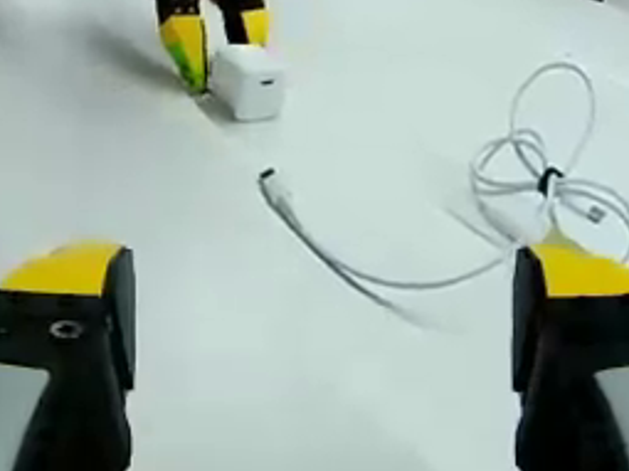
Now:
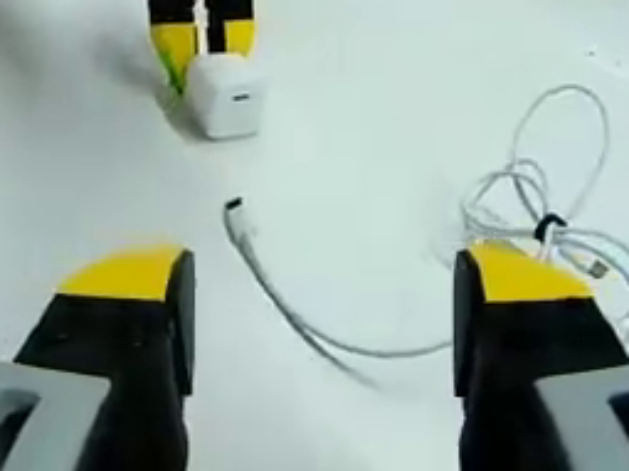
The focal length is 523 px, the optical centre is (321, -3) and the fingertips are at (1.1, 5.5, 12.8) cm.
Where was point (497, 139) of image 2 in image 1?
[495, 114]
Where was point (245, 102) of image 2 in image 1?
[270, 87]
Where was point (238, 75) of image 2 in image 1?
[262, 62]
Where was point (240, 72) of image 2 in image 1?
[263, 60]
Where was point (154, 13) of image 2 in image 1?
[162, 11]
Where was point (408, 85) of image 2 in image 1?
[406, 75]
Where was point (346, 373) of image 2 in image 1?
[382, 306]
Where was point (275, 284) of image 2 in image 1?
[312, 235]
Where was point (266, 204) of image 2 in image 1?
[293, 173]
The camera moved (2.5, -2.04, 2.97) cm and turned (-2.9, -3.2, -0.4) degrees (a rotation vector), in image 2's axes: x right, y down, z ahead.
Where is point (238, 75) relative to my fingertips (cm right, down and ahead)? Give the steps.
Match in image 1: (262, 62)
Lens distortion: small
Corrected for the turn = (262, 62) rotated by (2.9, 3.2, 0.4) degrees = (291, 35)
Shift in x = 291 − 238 = 53 px
Pixels from centre = 291 − 321 = -30 px
Depth = (focal length × move right − pixels from centre × move ahead) ÷ shift = (523 × 2.5 − (-30) × 2.97) ÷ 53 = (1307.5 − (-89.1)) ÷ 53 = 1396.6 ÷ 53 = 26.4 cm
Right of the camera = (x − centre x) × depth ÷ focal length = (238 − 321) × 26.4 ÷ 523 = -4.2 cm
Down from the camera = (y − centre y) × depth ÷ focal length = (75 − (-3)) × 26.4 ÷ 523 = 3.9 cm
From the fingertips = (right, down, depth) − fingertips = (-4.2, 3.9, 26.4) − (1.1, 5.5, 12.8) = (-5.3, -1.6, 13.6) cm
If I closed now, would that point be between the fingertips? no
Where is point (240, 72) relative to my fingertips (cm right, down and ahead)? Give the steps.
Match in image 1: (263, 60)
Lens distortion: small
Corrected for the turn = (263, 60) rotated by (2.9, 3.2, 0.4) degrees = (292, 33)
Shift in x = 292 − 240 = 52 px
Pixels from centre = 292 − 321 = -29 px
Depth = (focal length × move right − pixels from centre × move ahead) ÷ shift = (523 × 2.5 − (-29) × 2.97) ÷ 52 = (1307.5 − (-86.13)) ÷ 52 = 1393.63 ÷ 52 = 26.8 cm
Right of the camera = (x − centre x) × depth ÷ focal length = (240 − 321) × 26.8 ÷ 523 = -4.2 cm
Down from the camera = (y − centre y) × depth ÷ focal length = (72 − (-3)) × 26.8 ÷ 523 = 3.8 cm
From the fingertips = (right, down, depth) − fingertips = (-4.2, 3.8, 26.8) − (1.1, 5.5, 12.8) = (-5.3, -1.7, 14.0) cm
If I closed now, would that point be between the fingertips? no
